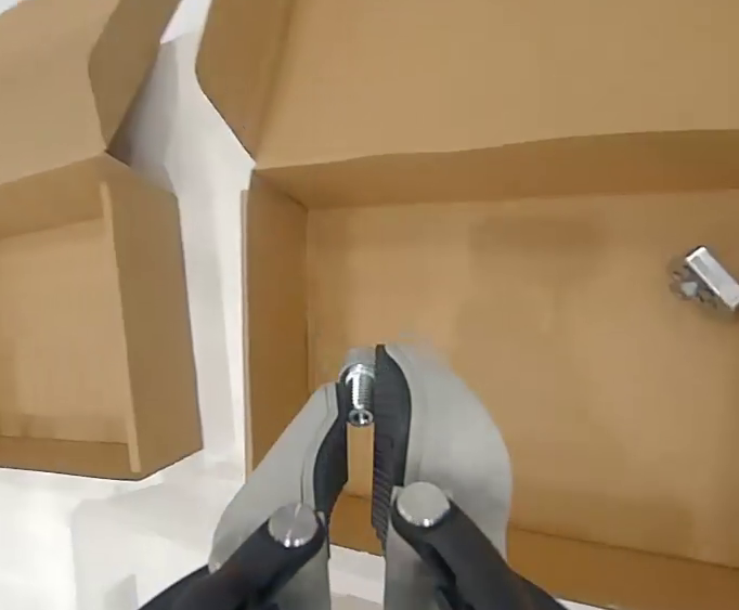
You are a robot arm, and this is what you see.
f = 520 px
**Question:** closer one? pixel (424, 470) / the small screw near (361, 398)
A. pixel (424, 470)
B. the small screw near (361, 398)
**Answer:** A.

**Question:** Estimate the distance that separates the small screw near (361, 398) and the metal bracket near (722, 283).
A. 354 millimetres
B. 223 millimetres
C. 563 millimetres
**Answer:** B.

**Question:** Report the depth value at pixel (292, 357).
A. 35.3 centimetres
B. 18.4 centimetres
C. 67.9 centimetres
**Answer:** A.

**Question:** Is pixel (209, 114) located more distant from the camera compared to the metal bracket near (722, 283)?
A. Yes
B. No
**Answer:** A.

